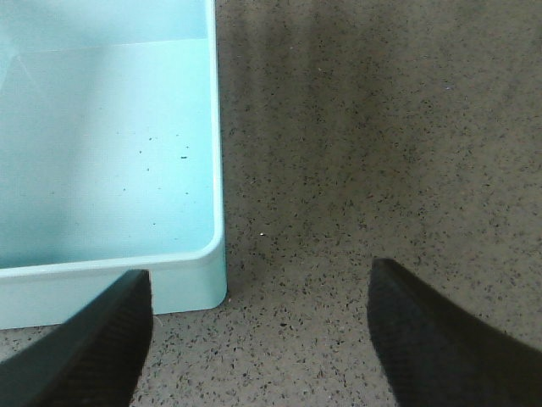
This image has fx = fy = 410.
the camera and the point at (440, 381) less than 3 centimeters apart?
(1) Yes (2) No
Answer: 2
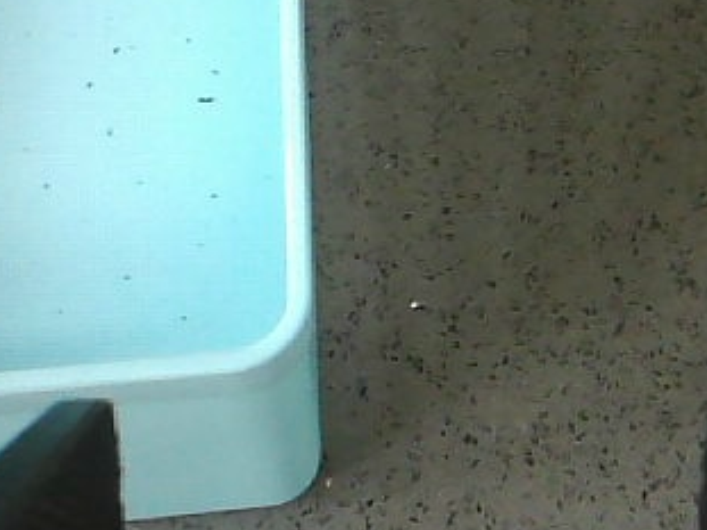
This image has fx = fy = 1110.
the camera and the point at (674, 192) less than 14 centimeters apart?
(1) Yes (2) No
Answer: 2
